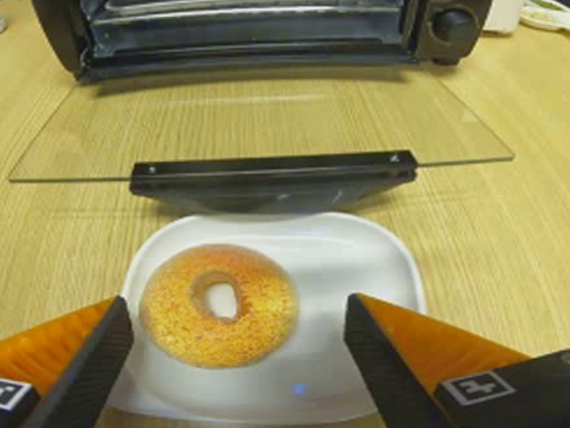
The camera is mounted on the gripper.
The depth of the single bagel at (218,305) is 189 mm.
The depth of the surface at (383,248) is 220 mm.
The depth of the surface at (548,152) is 293 mm.
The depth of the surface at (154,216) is 237 mm.
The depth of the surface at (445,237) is 238 mm.
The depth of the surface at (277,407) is 167 mm.
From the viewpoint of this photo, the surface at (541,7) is 530 mm away.
